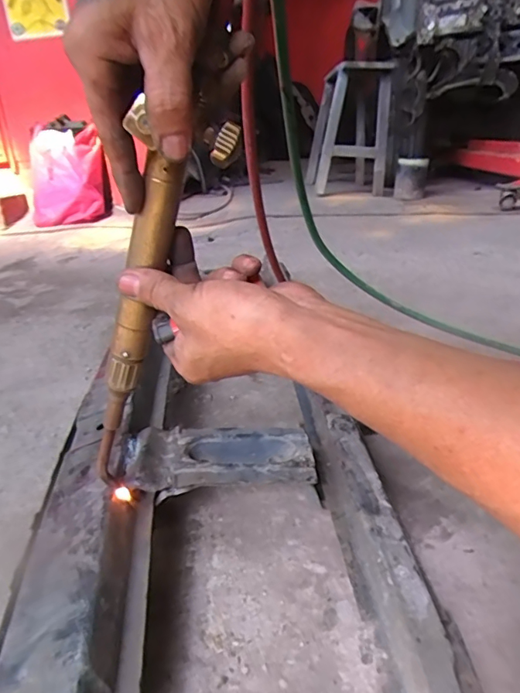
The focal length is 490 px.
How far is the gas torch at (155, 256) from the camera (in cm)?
33.5
